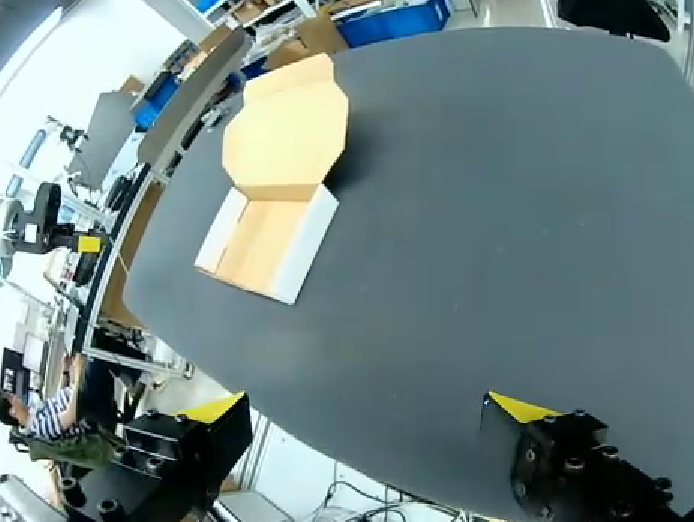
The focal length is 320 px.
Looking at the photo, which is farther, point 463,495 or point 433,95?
point 433,95

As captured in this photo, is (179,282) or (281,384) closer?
(281,384)

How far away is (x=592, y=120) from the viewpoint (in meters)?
0.262

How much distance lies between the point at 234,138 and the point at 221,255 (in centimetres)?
19.3

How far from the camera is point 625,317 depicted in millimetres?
183

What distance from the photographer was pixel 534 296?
23.5cm

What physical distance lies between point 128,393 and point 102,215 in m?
1.387

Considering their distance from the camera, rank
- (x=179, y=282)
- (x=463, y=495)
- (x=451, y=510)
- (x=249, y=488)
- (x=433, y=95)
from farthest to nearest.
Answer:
(x=249, y=488)
(x=451, y=510)
(x=179, y=282)
(x=433, y=95)
(x=463, y=495)

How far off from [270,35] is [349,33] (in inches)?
41.99

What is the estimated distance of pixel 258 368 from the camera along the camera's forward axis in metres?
0.355

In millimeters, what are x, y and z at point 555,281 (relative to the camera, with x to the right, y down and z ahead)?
(179, 14, 230)

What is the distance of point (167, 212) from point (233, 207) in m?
0.366

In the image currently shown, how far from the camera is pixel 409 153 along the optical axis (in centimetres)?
37.4

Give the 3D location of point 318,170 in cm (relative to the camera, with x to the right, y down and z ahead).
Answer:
(-3.5, -11.0, 37.3)

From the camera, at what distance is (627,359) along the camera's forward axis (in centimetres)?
16.9

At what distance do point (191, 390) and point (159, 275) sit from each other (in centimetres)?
125.6

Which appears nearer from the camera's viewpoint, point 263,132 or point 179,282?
point 263,132

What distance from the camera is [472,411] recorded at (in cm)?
22.2

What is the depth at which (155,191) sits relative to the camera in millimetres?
1447

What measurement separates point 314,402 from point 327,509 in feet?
2.846

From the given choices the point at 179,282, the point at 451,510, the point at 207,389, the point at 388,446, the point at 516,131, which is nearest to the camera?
the point at 388,446

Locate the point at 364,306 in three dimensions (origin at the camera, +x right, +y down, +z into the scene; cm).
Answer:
(1.8, 4.6, 31.6)

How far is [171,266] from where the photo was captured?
1.920ft
